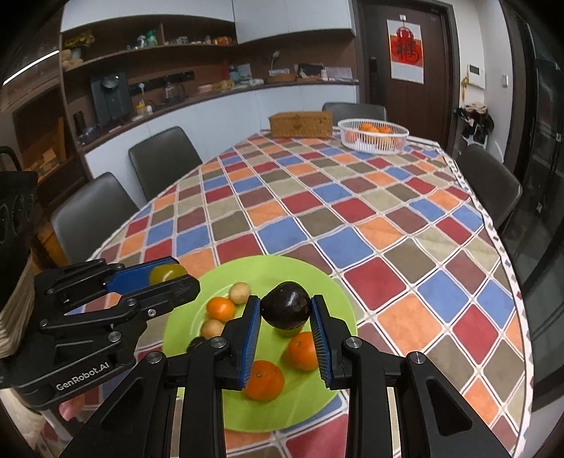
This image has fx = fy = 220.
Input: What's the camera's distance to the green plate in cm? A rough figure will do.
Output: 16 cm
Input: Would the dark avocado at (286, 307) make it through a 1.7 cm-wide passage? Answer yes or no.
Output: no
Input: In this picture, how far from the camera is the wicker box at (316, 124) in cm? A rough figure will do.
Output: 76 cm
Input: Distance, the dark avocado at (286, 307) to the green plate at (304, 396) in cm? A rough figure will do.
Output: 12 cm
